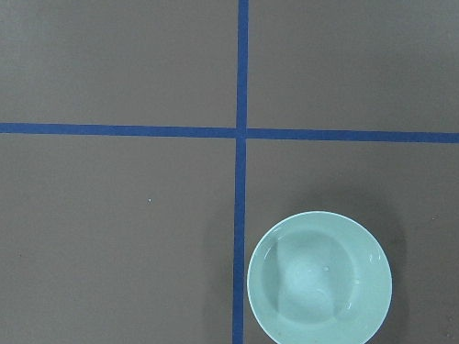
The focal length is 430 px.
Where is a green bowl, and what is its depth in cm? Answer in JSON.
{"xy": [319, 280], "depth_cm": 39.8}
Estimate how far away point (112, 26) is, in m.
0.425
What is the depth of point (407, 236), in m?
0.405
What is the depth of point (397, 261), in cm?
40.3
